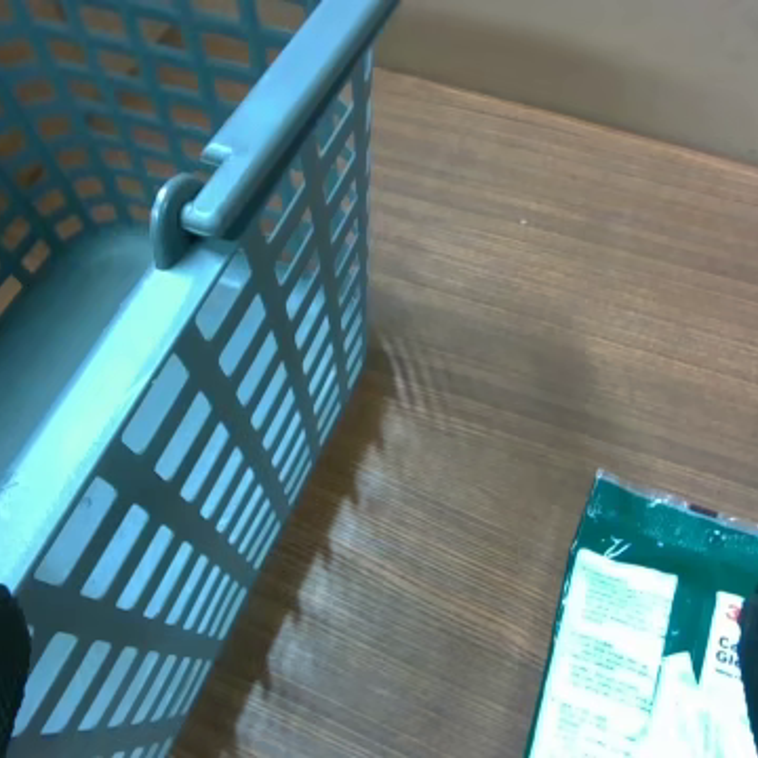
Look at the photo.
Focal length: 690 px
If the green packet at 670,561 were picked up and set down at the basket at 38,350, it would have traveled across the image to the left.
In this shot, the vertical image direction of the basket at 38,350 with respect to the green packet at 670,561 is up.
